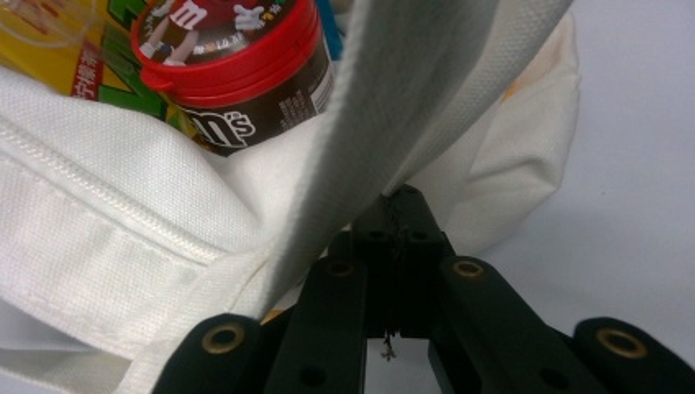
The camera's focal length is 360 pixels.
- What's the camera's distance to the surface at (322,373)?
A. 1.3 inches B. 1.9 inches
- B.
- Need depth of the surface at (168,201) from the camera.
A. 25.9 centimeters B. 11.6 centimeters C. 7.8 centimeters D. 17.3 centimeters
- B.
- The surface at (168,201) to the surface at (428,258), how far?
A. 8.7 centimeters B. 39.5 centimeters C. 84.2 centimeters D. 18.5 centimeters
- A.
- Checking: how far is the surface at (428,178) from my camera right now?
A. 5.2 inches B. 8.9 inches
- A.
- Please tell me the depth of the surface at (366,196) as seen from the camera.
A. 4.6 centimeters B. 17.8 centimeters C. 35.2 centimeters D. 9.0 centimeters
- D.
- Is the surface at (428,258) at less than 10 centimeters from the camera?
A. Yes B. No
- A.
